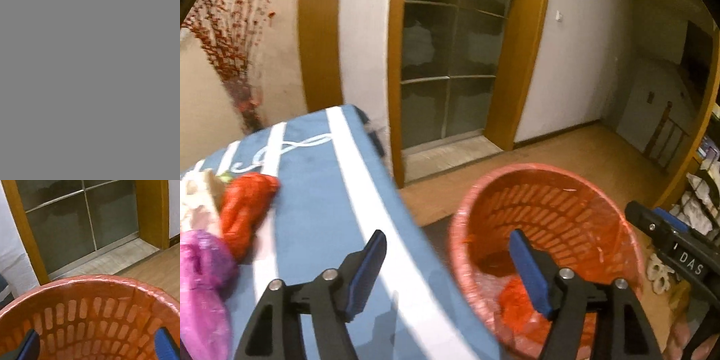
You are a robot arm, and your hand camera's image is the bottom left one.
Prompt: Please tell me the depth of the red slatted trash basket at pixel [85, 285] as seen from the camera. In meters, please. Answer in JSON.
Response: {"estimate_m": 0.29}

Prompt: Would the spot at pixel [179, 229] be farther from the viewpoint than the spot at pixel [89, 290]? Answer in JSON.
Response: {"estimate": true}

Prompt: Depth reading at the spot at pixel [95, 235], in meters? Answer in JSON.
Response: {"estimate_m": 1.55}

